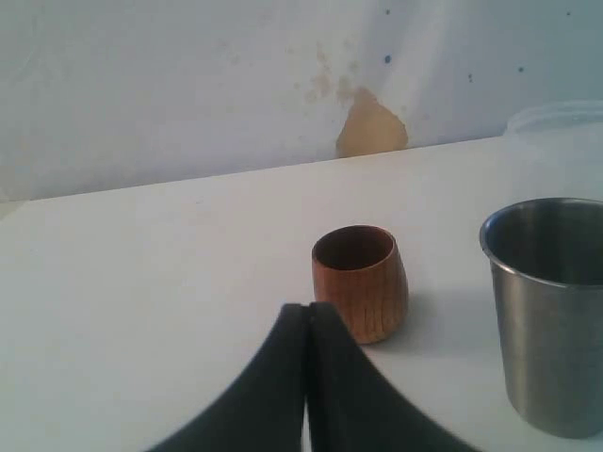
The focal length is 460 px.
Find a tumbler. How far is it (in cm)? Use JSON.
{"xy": [552, 311], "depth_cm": 22.2}
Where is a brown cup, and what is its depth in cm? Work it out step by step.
Position in the image: (360, 282)
Edges: (348, 227), (371, 342)
Apparent size = √((371 - 348)² + (342 - 227)²) = 117 px
Actual size ≈ 9.0 cm
Distance = focal length × actual size / apparent size = 460 × 9.0 / 117 = 35.4 cm
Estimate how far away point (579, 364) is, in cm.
22.8
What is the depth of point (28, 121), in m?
0.78
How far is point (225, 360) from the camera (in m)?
0.37
